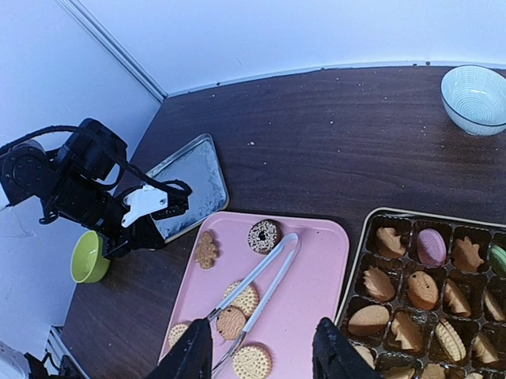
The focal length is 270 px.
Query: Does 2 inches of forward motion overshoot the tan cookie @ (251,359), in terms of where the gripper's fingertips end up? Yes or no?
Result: No.
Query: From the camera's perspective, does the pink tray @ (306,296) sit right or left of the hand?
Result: Right.
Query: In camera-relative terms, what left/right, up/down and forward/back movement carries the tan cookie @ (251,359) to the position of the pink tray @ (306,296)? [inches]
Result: Right: 2.5 inches, up: 2.9 inches, forward: 0.8 inches.
